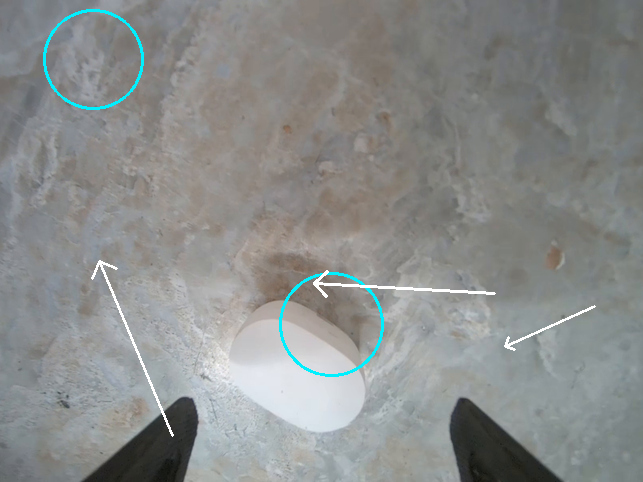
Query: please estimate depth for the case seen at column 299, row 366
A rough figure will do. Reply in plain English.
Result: From the lens, the case seen at column 299, row 366 is about 106 mm away.
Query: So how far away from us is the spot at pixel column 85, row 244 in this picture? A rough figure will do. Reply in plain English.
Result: Relative to the camera, the spot at pixel column 85, row 244 sits at a depth of 128 mm.
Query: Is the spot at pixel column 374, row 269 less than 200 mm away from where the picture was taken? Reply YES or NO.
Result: YES.
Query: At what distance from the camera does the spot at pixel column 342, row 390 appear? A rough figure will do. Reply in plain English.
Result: Relative to the camera, the spot at pixel column 342, row 390 sits at a depth of 107 mm.
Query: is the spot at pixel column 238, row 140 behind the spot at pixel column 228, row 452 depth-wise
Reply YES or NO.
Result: NO.
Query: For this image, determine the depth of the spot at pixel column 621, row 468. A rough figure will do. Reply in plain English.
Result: The camera sees the spot at pixel column 621, row 468 at a depth of 133 mm.
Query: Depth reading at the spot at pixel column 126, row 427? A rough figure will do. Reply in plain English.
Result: Relative to the camera, the spot at pixel column 126, row 427 sits at a depth of 148 mm.
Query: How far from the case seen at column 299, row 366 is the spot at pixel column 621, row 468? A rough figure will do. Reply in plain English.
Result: The direct distance between the spot at pixel column 621, row 468 and the case seen at column 299, row 366 works out to 177 mm.
